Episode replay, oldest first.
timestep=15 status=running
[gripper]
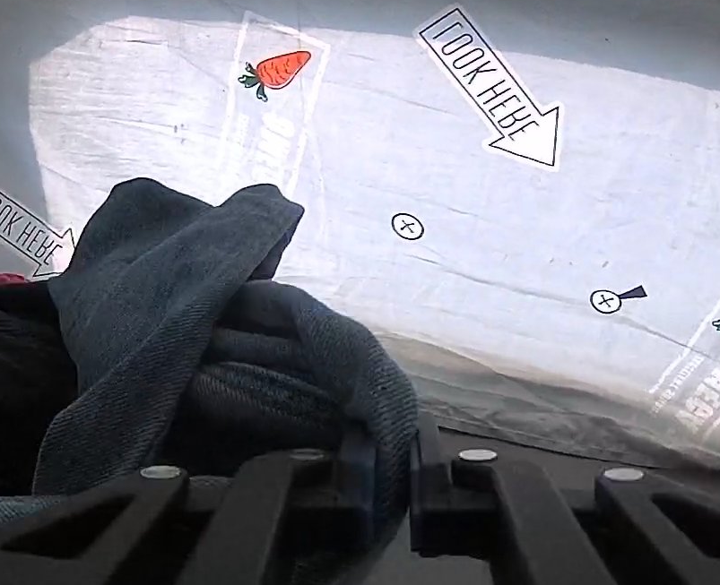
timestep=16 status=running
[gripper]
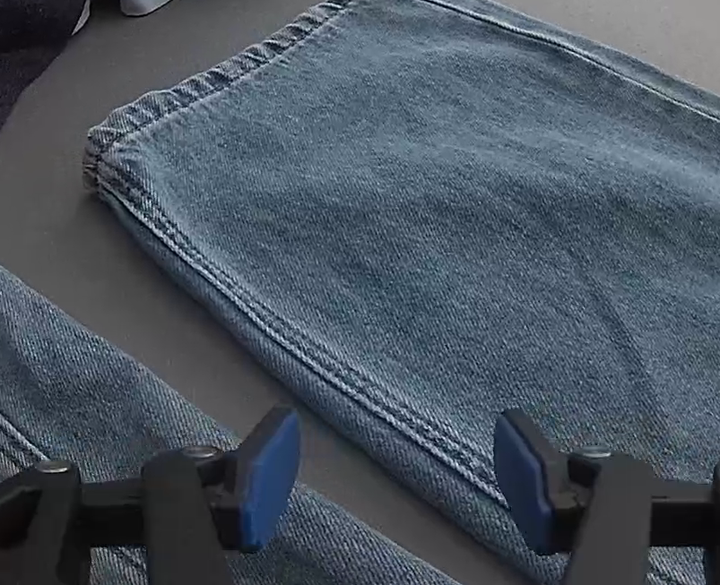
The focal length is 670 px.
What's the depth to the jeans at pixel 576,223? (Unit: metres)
0.240

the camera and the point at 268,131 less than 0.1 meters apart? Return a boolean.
False

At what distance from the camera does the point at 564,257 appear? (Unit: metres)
0.232

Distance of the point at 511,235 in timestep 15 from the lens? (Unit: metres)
0.562

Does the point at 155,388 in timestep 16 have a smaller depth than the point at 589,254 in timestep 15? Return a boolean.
True

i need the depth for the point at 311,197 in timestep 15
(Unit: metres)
0.608

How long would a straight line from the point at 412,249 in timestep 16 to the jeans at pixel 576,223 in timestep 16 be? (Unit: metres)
0.063

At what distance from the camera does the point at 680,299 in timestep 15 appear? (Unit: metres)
0.538

